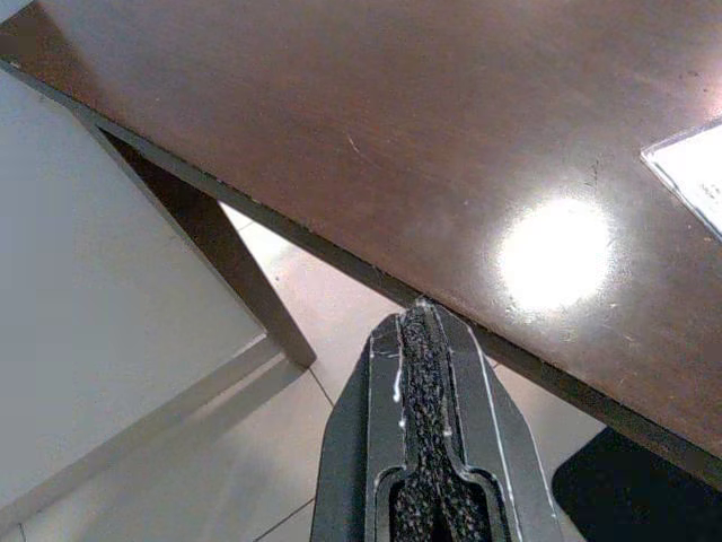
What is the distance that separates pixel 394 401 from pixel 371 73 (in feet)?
0.550

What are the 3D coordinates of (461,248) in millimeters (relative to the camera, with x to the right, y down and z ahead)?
(31, -8, 152)

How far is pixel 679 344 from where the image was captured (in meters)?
0.128

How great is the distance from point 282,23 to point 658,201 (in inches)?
7.38

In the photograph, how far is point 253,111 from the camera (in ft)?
0.661

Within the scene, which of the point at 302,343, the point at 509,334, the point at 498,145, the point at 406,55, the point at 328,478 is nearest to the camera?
the point at 328,478

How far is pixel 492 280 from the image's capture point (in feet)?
0.471

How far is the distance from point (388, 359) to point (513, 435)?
25mm

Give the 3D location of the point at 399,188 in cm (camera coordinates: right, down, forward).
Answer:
(1.2, -3.2, 17.0)

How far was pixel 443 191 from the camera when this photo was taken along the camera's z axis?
166 millimetres

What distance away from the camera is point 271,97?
20.4 cm

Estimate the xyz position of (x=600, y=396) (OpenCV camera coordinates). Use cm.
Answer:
(6.3, 3.3, 12.5)

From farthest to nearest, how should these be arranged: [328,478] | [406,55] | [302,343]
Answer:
[302,343]
[406,55]
[328,478]

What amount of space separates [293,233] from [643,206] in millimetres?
122

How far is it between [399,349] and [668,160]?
0.135 meters

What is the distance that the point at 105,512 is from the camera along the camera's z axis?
82.3 centimetres

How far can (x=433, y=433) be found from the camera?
0.228ft

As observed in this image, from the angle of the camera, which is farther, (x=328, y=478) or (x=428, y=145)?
(x=428, y=145)

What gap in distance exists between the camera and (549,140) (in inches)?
6.80

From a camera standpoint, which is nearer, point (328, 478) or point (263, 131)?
point (328, 478)

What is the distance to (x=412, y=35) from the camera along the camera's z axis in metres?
0.213

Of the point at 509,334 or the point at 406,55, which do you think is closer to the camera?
the point at 509,334

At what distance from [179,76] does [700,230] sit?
0.223 meters
